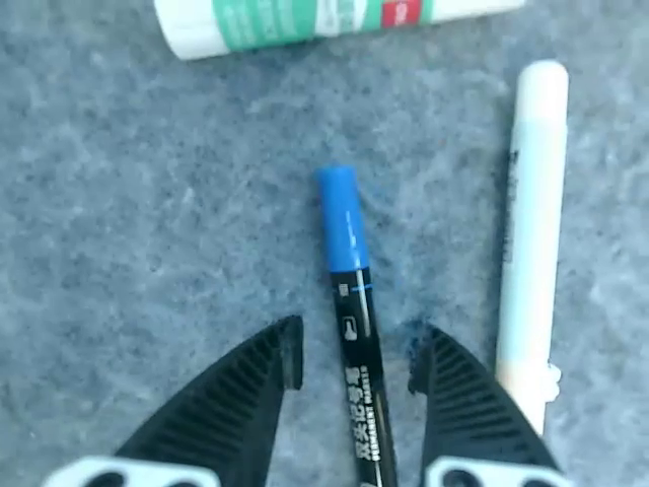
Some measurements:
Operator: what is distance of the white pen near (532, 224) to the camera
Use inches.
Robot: Seen from the camera, the white pen near (532, 224) lies at a depth of 4.3 inches.
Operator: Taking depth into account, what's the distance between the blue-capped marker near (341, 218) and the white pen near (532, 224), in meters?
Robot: The estimated distance from the white pen near (532, 224) to the blue-capped marker near (341, 218) is 0.045 meters.
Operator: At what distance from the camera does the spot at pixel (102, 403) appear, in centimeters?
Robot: Along the camera's viewing axis, the spot at pixel (102, 403) is 11.8 centimeters out.
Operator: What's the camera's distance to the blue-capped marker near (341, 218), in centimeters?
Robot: The range from the camera to the blue-capped marker near (341, 218) is 10.8 centimeters.
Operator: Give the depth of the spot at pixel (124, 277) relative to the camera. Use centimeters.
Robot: The distance from the camera to the spot at pixel (124, 277) is 11.4 centimeters.
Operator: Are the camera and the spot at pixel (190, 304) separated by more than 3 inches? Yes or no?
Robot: yes
